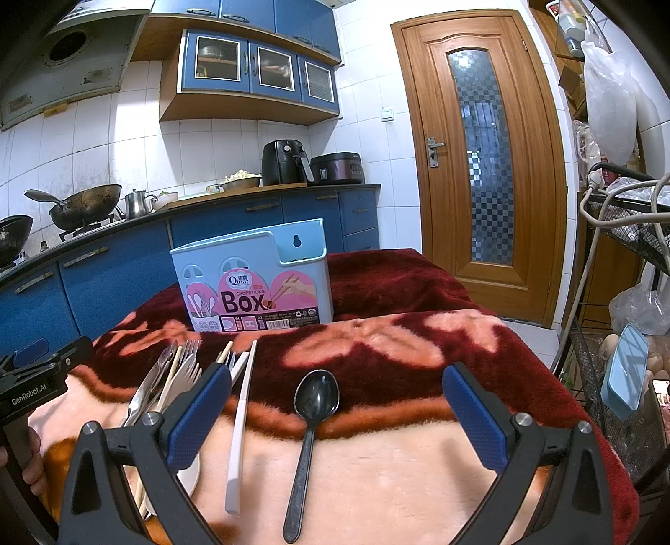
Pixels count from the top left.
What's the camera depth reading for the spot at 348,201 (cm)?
Approximately 130.9 centimetres.
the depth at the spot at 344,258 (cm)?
Approximately 54.1 centimetres.
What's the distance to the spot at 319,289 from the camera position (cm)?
Approximately 27.5 centimetres.
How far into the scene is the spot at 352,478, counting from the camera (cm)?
Approximately 10.7 centimetres.
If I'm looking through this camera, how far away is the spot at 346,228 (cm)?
Approximately 133.7 centimetres.
